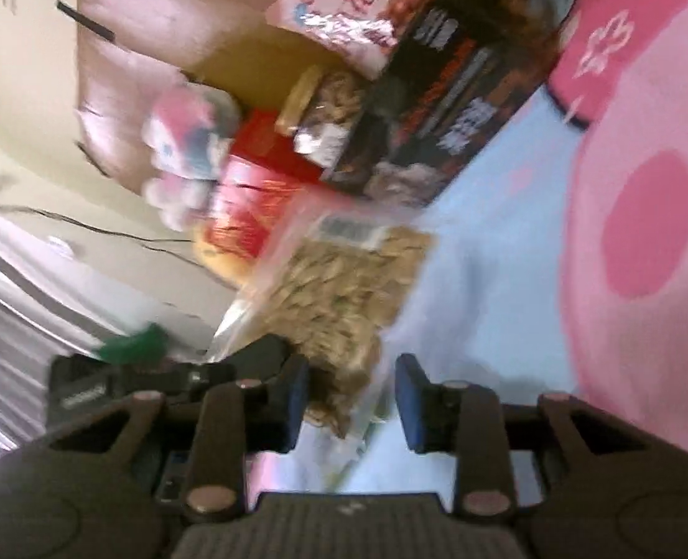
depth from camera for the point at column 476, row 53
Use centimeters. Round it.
23 cm

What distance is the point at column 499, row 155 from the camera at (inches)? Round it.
10 in

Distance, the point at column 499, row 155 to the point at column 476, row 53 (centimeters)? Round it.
6 cm

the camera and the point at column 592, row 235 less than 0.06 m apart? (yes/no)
no

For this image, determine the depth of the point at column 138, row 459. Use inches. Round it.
3 in

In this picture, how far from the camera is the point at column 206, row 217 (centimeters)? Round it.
65 cm

